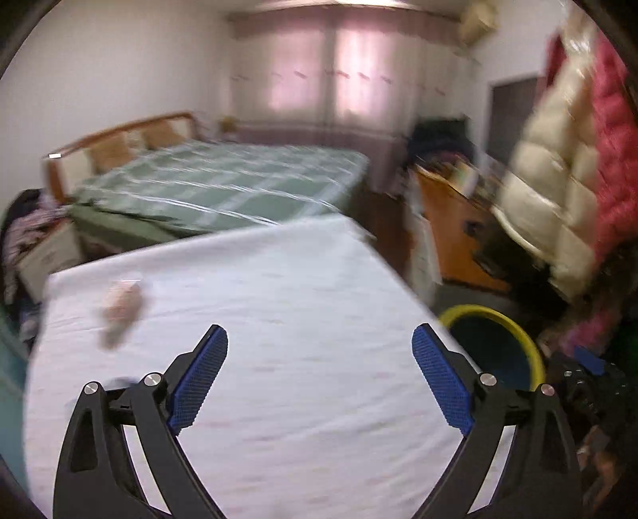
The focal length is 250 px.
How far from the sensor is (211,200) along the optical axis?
1039 millimetres

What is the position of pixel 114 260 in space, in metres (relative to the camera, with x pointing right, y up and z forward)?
(-0.346, 0.005, 0.314)

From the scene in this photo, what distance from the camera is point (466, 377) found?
67mm

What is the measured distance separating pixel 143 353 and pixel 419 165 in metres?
2.27

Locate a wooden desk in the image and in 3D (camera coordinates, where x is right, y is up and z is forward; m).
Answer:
[458,235], at (0.597, 0.117, 0.901)

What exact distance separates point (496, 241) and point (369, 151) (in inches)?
91.42

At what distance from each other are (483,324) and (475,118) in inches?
99.06

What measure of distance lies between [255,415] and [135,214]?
117.5 centimetres

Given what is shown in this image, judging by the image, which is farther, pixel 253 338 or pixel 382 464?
pixel 253 338

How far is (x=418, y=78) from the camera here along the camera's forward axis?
2.00m

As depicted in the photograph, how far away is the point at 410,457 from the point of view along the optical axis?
0.16 m

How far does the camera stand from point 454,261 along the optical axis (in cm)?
74.1

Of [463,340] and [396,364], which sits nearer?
[396,364]

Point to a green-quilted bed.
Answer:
(223, 188)

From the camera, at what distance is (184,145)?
207.3 centimetres

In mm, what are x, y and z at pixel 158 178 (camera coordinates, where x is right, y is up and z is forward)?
(-1110, 593, 1386)

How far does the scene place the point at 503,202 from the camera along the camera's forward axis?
1.561 feet

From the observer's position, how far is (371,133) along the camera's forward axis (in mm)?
2529

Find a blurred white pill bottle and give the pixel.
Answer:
(122, 305)

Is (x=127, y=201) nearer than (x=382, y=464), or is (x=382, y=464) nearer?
(x=382, y=464)

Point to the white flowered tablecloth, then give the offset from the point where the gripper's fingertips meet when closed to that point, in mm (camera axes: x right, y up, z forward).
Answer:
(278, 319), offset (-45, -33, 160)
